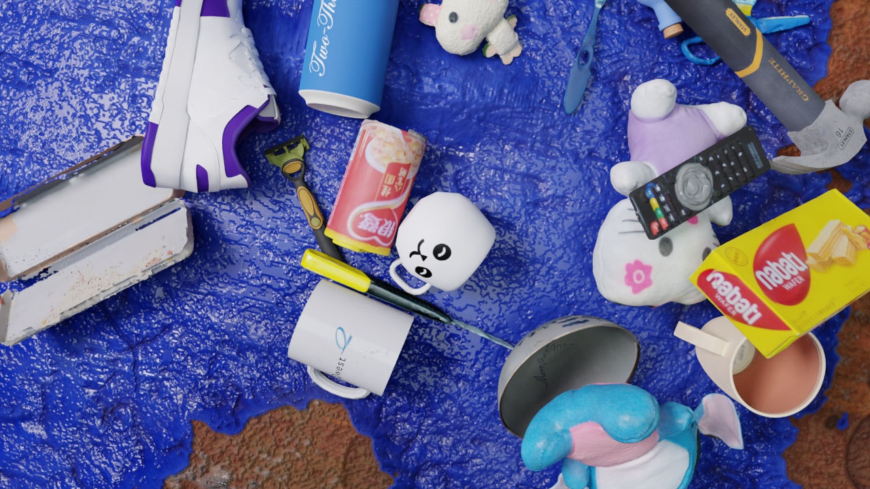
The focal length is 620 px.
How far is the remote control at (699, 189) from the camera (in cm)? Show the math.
Opposite edges: (637, 219), (762, 147)
Actual span across the line of sight ≈ 12.6 cm
Span in the image = sqrt((762 - 637)^2 + (219 - 147)^2) = 144 px
Distance from the camera = focal length * actual span / span in the image = 620 * 12.6 / 144 = 54.2 cm
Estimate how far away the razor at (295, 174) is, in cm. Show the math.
Opposite edges: (283, 142), (342, 261)
Actual span across the line of sight ≈ 13.5 cm
Span in the image = sqrt((342 - 283)^2 + (261 - 142)^2) = 133 px
Distance from the camera = focal length * actual span / span in the image = 620 * 13.5 / 133 = 62.9 cm
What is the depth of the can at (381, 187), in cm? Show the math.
Opposite edges: (396, 128), (354, 250)
Actual span across the line of sight ≈ 12.7 cm
Span in the image = sqrt((396 - 354)^2 + (250 - 128)^2) = 129 px
Distance from the camera = focal length * actual span / span in the image = 620 * 12.7 / 129 = 61.0 cm
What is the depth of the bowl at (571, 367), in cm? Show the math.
Opposite edges: (498, 409), (635, 336)
Actual span across the line of sight ≈ 15.0 cm
Span in the image = sqrt((635 - 498)^2 + (409 - 336)^2) = 155 px
Distance from the camera = focal length * actual span / span in the image = 620 * 15.0 / 155 = 60.0 cm
